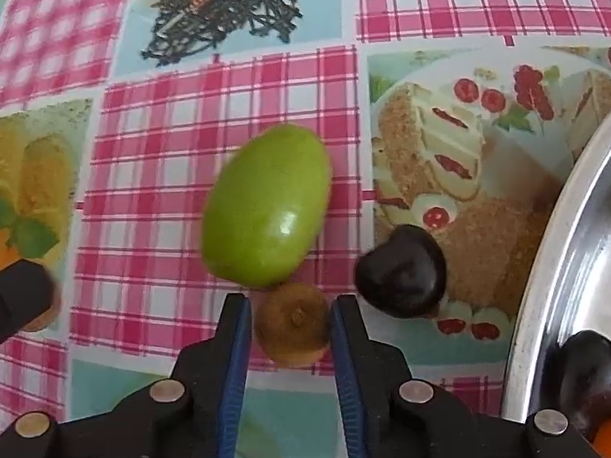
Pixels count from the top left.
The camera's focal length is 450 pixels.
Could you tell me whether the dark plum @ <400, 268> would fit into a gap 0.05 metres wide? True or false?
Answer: true
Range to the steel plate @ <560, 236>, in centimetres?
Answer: approximately 10.1 centimetres
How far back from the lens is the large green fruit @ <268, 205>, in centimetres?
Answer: approximately 13.1 centimetres
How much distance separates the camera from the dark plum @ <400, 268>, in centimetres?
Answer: approximately 12.5 centimetres
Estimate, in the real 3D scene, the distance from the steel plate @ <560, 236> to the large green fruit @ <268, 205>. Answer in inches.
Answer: approximately 3.3 inches
